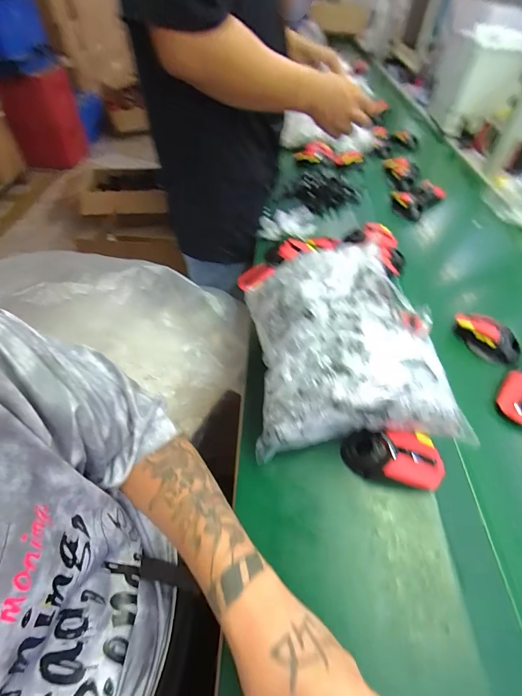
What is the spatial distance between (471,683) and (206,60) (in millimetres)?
819

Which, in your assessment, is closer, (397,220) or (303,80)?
(303,80)

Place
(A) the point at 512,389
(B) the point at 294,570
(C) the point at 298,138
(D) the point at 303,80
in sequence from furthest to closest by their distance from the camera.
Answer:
(C) the point at 298,138 > (D) the point at 303,80 > (A) the point at 512,389 > (B) the point at 294,570

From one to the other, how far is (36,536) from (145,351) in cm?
53.5

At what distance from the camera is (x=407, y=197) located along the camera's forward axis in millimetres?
874

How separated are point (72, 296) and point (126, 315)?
0.493 feet

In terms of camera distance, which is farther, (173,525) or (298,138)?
(298,138)

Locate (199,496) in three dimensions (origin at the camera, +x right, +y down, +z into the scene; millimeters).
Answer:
(-61, 148, 321)

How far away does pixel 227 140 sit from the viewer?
0.77 meters

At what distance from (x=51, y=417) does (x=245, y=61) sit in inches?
22.32

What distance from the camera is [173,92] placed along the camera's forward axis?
2.197 ft

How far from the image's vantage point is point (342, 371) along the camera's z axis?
15.24 inches

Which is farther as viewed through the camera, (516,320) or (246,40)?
(516,320)

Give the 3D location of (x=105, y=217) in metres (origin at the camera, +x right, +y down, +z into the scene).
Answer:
(-0.898, -0.739, 1.991)

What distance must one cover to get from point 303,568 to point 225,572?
0.412ft

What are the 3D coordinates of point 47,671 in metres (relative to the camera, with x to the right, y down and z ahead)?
(-0.166, 0.253, 0.247)

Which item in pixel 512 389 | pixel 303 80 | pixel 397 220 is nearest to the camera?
pixel 512 389

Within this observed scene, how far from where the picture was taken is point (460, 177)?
1.18 m

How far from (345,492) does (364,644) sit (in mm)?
148

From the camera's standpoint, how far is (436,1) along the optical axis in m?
1.44

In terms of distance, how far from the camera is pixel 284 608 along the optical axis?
26.1cm

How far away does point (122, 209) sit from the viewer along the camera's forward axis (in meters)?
2.03

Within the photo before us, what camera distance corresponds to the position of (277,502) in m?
0.41
